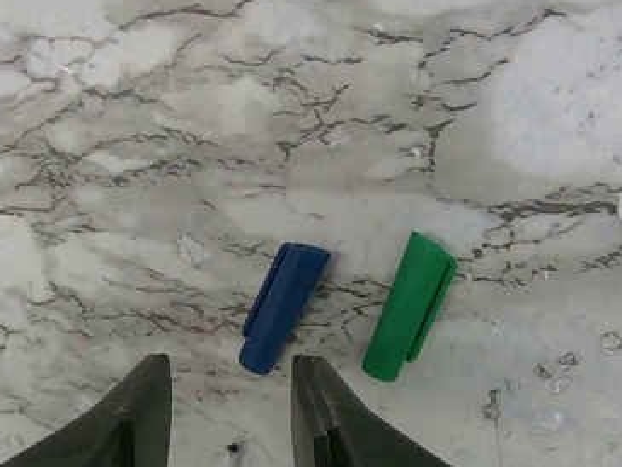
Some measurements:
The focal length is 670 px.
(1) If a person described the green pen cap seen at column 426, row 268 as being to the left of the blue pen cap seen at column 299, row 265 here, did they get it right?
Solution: No
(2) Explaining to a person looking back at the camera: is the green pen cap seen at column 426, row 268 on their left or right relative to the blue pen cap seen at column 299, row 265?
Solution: Left
